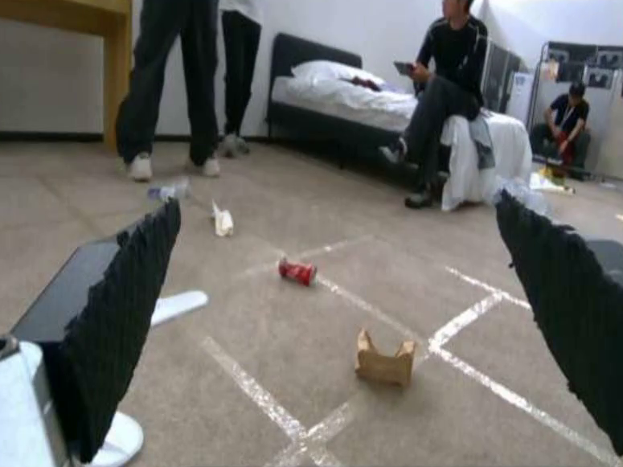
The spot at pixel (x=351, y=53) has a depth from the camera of 4.54 m.
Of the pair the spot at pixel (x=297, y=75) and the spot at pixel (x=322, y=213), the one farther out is the spot at pixel (x=297, y=75).
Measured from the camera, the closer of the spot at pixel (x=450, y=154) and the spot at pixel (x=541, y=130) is the spot at pixel (x=450, y=154).
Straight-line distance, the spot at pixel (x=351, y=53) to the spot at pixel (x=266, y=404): 4.15 m.
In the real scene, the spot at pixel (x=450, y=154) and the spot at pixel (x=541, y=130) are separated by 3.96 m, point to point.
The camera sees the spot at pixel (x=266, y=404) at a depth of 0.88 m.
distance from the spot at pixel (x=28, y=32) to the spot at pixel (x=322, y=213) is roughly 2.04 m
